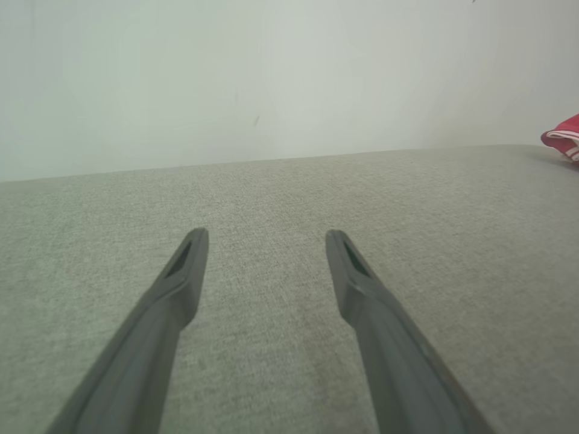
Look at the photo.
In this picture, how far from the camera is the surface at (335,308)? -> 5 inches
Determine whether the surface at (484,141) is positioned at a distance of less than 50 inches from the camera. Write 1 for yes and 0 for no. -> 1
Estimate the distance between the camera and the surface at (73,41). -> 13 inches
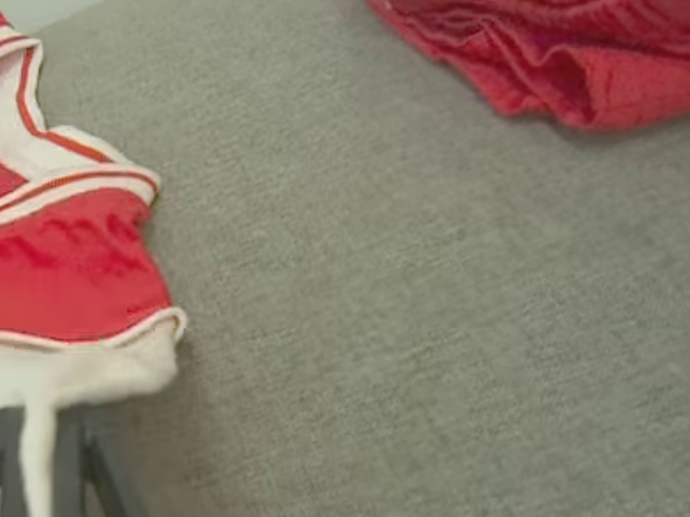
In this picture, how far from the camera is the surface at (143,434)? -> 7 inches
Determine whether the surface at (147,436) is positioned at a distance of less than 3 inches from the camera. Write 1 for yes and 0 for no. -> 0
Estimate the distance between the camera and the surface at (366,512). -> 7 inches
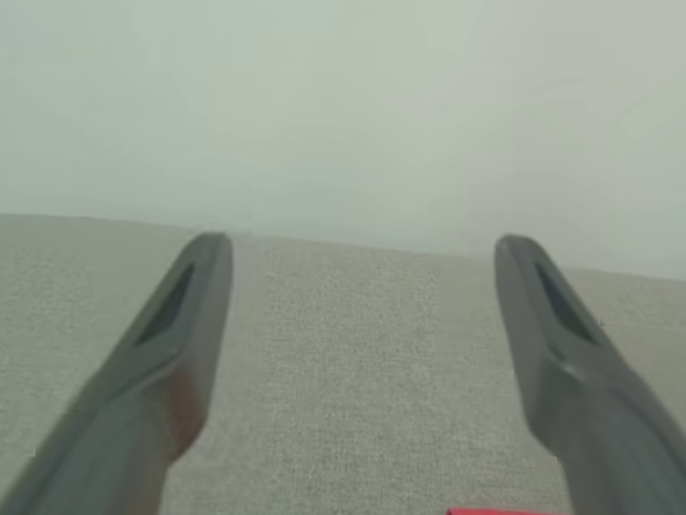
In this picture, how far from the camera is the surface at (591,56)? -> 23 inches
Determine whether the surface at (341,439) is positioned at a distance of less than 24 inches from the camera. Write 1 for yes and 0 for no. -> 1
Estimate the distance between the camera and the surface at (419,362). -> 13 inches
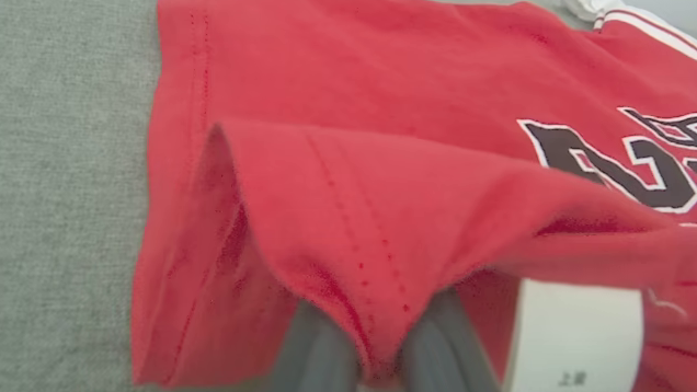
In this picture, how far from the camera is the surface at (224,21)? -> 8 inches
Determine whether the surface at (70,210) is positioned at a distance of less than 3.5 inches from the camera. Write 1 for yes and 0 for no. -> 0
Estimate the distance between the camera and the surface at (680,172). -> 10 inches
